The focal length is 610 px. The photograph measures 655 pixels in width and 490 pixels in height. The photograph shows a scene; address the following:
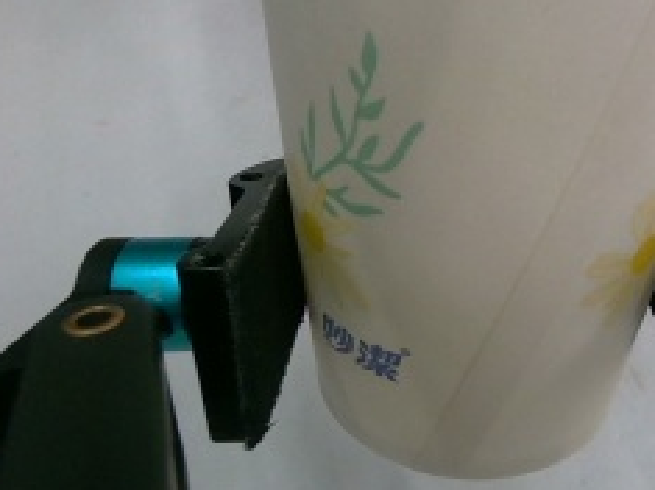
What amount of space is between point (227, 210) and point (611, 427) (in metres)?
0.123

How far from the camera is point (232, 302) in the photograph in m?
0.078

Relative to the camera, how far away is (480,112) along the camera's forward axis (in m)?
0.063

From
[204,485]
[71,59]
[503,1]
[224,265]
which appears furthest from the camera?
[71,59]

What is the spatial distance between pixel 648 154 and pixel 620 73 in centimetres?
1.2

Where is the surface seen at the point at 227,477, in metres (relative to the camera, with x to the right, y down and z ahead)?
(-0.023, 0.054, 0.147)

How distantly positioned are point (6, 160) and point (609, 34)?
186 millimetres

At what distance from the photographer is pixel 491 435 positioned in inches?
3.46

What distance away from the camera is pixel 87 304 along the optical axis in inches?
3.13

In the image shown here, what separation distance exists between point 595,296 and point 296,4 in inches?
2.06

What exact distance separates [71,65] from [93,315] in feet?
0.539

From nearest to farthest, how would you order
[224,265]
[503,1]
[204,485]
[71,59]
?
[503,1]
[224,265]
[204,485]
[71,59]

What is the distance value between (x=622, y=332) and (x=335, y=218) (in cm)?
4.6

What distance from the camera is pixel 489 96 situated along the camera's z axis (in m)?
0.061

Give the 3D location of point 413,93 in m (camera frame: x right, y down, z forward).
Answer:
(0.009, -0.016, 0.064)

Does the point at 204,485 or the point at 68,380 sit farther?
the point at 204,485

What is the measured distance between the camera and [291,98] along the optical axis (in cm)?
7.7

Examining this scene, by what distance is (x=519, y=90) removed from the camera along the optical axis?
6.1cm

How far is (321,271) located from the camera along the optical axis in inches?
3.49

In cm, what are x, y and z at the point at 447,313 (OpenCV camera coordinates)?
(1.6, 0.9, 7.9)

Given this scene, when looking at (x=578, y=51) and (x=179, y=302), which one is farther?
(x=179, y=302)

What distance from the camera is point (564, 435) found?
9.0cm
